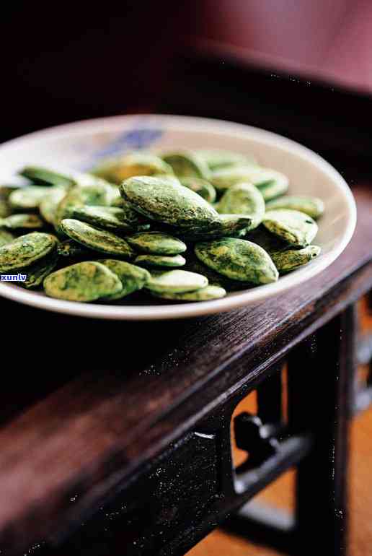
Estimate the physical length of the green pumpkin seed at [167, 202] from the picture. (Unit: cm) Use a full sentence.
The longest measurement of the green pumpkin seed at [167, 202] is around 2cm.
